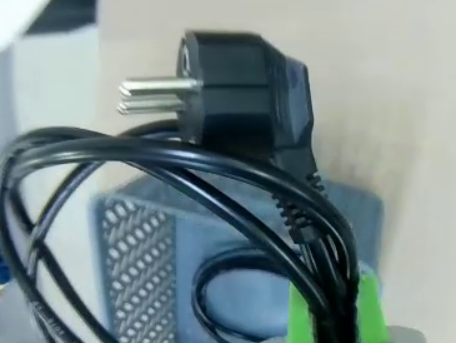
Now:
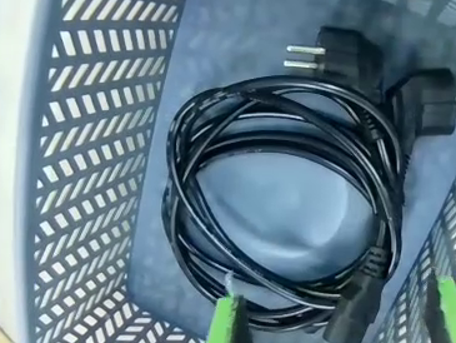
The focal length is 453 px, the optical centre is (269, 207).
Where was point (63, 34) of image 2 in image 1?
[111, 251]
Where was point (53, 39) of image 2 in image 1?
[107, 256]
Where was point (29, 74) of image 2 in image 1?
[99, 276]
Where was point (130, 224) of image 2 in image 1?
[173, 313]
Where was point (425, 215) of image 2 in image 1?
hidden
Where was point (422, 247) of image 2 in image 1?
hidden
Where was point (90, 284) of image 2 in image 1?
out of view
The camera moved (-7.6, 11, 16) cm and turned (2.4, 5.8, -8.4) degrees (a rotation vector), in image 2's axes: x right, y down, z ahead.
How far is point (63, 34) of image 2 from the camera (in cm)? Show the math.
In image 1: (111, 251)
Lens distortion: too large to triangulate
Depth: about 18.7 cm
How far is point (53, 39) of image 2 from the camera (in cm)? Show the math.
In image 1: (107, 256)
Lens distortion: too large to triangulate
Depth: about 18.3 cm
